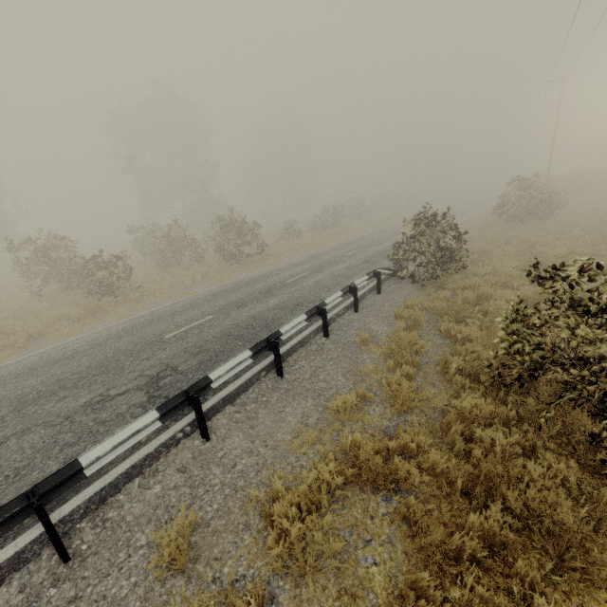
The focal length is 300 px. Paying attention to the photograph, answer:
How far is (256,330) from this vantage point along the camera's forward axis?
340 inches

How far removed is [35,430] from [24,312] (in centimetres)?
1106

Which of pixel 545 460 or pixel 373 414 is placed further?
pixel 373 414

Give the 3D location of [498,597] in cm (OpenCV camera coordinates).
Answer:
(174, 262, 271)

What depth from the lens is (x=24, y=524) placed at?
3752 mm

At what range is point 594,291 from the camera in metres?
3.83

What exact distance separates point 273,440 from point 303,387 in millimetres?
1459

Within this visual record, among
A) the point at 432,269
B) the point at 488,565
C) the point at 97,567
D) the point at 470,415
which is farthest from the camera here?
the point at 432,269

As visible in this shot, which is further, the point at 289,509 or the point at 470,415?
the point at 470,415

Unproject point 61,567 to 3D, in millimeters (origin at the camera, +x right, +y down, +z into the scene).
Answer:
(-2685, 2927, 3363)

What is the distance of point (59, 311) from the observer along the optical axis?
1362 cm

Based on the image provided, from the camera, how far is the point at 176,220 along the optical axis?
21.1 meters

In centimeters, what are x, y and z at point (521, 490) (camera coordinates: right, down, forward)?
(264, 227, 368)

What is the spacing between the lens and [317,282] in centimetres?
1279

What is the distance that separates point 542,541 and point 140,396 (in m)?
6.41

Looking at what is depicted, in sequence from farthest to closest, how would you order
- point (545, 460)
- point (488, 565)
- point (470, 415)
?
1. point (470, 415)
2. point (545, 460)
3. point (488, 565)

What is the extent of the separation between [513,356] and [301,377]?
12.6 feet

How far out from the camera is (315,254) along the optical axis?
19.6 meters

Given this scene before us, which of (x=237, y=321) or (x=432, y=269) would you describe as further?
(x=432, y=269)

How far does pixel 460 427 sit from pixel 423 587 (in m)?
2.24

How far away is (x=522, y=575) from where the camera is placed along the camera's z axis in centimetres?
287

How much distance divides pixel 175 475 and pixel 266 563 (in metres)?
1.90
